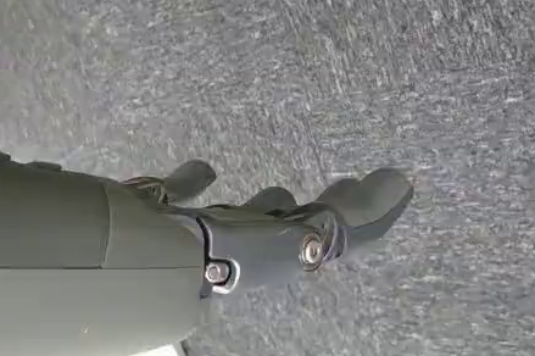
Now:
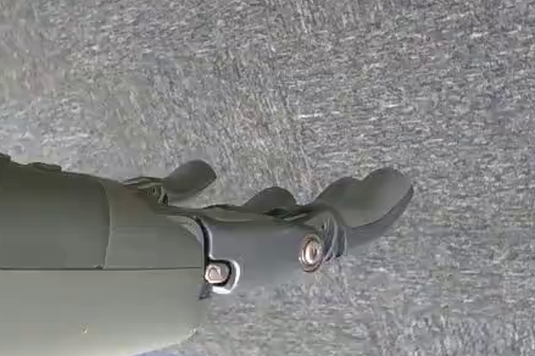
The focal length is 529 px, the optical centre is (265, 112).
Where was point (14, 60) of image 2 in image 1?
[59, 110]
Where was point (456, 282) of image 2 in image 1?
[494, 353]
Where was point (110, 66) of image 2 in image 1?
[149, 119]
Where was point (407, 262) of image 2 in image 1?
[442, 329]
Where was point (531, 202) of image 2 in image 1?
out of view
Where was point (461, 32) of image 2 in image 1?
[495, 96]
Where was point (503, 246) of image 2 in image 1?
out of view
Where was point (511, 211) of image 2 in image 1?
out of view
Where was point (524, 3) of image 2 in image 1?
out of view
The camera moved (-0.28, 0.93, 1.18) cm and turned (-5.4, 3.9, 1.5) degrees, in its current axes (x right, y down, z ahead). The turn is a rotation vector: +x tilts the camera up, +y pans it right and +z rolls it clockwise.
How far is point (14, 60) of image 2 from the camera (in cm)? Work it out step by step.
Same point in image 1: (59, 110)
Lens distortion: small
With the camera's turn undone = (59, 110) rotated by (5.4, -3.9, -1.5) degrees = (15, 65)
Disparity in y = 65 − 60 = 5 px, too small to triangulate
Estimated depth ≈ 95.2 cm
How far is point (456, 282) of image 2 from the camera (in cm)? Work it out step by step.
Same point in image 1: (494, 353)
Lens distortion: small
With the camera's turn undone = (494, 353) rotated by (5.4, -3.9, -1.5) degrees = (450, 285)
Disparity in x = 450 − 456 = -6 px, too small to triangulate
Estimated depth ≈ 68.4 cm
